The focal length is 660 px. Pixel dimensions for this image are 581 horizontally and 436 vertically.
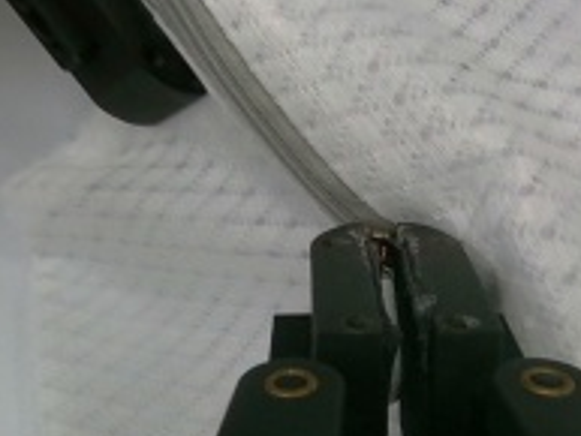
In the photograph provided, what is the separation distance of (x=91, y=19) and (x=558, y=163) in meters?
0.09

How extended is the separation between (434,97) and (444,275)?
30 mm

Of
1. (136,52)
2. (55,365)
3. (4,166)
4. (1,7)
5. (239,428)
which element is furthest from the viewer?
(1,7)

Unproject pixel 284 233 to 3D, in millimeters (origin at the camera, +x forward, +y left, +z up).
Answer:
(133, 1, -3)

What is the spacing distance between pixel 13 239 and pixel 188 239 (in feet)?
0.17

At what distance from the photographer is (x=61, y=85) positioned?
19.0cm

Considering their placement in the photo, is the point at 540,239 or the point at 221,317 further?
the point at 221,317

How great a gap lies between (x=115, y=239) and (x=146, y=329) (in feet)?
0.08

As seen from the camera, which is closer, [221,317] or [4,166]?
[221,317]

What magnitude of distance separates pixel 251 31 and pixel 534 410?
64 millimetres

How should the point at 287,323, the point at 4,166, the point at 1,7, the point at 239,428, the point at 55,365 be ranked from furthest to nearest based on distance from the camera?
the point at 1,7
the point at 4,166
the point at 55,365
the point at 287,323
the point at 239,428

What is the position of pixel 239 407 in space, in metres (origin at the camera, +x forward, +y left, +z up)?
(0.065, 0.005, -0.019)

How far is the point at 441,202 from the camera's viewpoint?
98 millimetres

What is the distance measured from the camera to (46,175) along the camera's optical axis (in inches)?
6.94

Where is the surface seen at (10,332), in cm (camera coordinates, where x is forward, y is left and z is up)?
(15.9, 6.6, -2.7)

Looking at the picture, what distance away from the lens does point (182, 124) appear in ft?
0.54

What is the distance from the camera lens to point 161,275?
0.15m

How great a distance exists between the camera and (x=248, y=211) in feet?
0.46

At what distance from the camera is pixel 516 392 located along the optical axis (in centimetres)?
6.5

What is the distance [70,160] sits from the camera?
0.577 feet

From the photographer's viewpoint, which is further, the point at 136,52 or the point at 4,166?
the point at 4,166

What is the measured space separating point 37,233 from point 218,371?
0.07 meters

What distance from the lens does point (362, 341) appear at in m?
0.07
